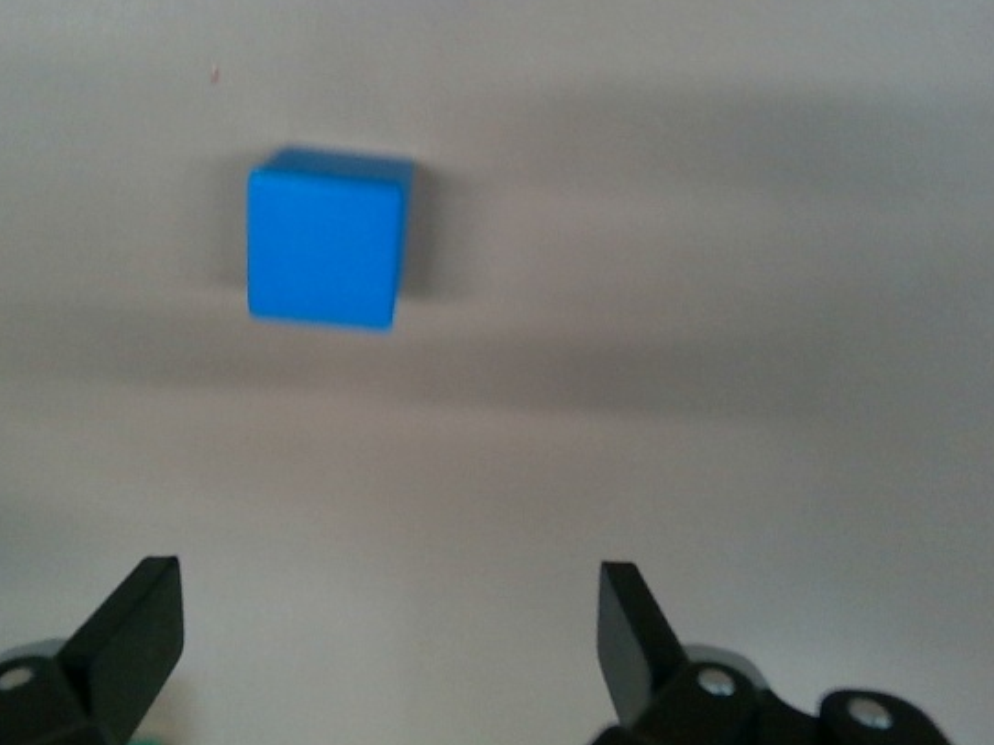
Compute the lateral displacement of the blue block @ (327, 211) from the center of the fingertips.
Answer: That's 0.026 m left.
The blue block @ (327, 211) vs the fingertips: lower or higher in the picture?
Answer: In the picture, the blue block @ (327, 211) appears higher than the fingertips.
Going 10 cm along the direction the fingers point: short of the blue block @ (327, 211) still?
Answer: no
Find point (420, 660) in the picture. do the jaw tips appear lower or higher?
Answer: In the picture, the jaw tips appear higher than point (420, 660).
